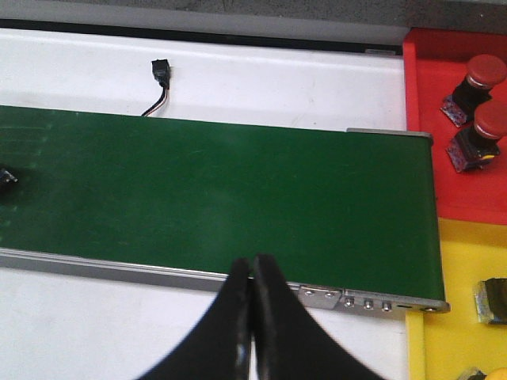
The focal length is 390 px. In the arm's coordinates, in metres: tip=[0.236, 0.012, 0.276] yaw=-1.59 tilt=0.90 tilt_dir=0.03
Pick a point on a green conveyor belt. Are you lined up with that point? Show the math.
Green conveyor belt: pixel (185, 194)
Going straight down, the gripper lands at: (278, 363)
Error right in the picture ≈ -0.077 m
Error up in the picture ≈ 0.138 m
Picture right, in the arm's axes = (cos(yaw), sin(yaw)) = (cos(-1.59), sin(-1.59)) = (-0.019, -1.000)
Picture up, in the arm's axes = (-sin(yaw), cos(yaw)) = (1.000, -0.019)
Move = error right × picture right + error up × picture up = -0.077 × (-0.019, -1.000) + 0.138 × (1.000, -0.019) = (0.139, 0.074) m
New position = tip + move = (0.236, 0.012) + (0.139, 0.074) = (0.375, 0.086) m
Length of the move = √(0.139² + 0.074²) = 0.157 m
Lined up (within 0.02 m)? 0.157 ≥ 0.02, so no
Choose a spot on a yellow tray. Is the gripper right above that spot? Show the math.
Yellow tray: pixel (449, 343)
Going straight down, the gripper lands at: (278, 363)
Error right in the picture ≈ 0.147 m
Error up in the picture ≈ 0.020 m
Picture right, in the arm's axes = (cos(yaw), sin(yaw)) = (cos(-1.59), sin(-1.59)) = (-0.019, -1.000)
Picture up, in the arm's axes = (-sin(yaw), cos(yaw)) = (1.000, -0.019)
Move = error right × picture right + error up × picture up = 0.147 × (-0.019, -1.000) + 0.020 × (1.000, -0.019) = (0.017, -0.147) m
New position = tip + move = (0.236, 0.012) + (0.017, -0.147) = (0.253, -0.135) m
Length of the move = √(0.017² + (-0.147)²) = 0.148 m
Lined up (within 0.02 m)? 0.148 ≥ 0.02, so no
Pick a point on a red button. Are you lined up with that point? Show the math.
Red button: pixel (486, 69)
Going straight down, the gripper lands at: (278, 363)
Error right in the picture ≈ 0.215 m
Error up in the picture ≈ 0.258 m
Picture right, in the arm's axes = (cos(yaw), sin(yaw)) = (cos(-1.59), sin(-1.59)) = (-0.019, -1.000)
Picture up, in the arm's axes = (-sin(yaw), cos(yaw)) = (1.000, -0.019)
Move = error right × picture right + error up × picture up = 0.215 × (-0.019, -1.000) + 0.258 × (1.000, -0.019) = (0.254, -0.220) m
New position = tip + move = (0.236, 0.012) + (0.254, -0.220) = (0.490, -0.208) m
Length of the move = √(0.254² + (-0.220)²) = 0.336 m
Lined up (within 0.02 m)? 0.336 ≥ 0.02, so no
